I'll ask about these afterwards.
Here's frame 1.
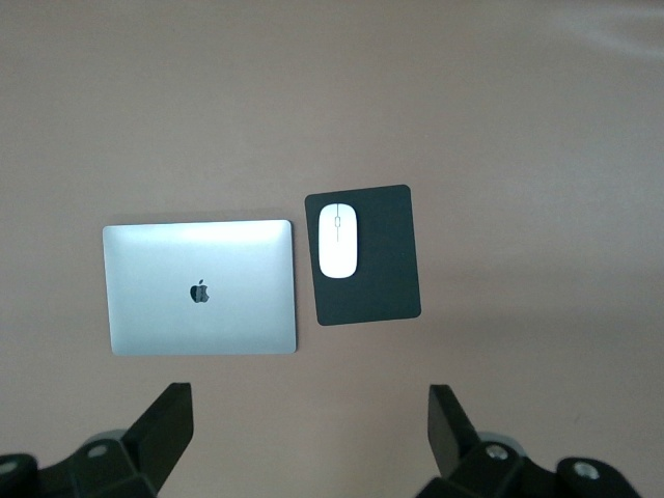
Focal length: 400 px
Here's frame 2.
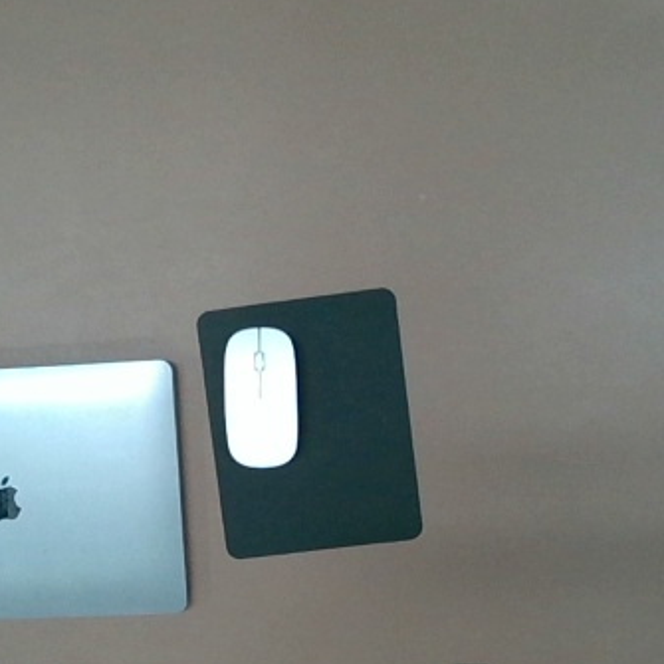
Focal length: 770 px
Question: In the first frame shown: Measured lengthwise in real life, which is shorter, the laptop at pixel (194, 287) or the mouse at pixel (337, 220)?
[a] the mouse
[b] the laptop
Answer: [a] the mouse

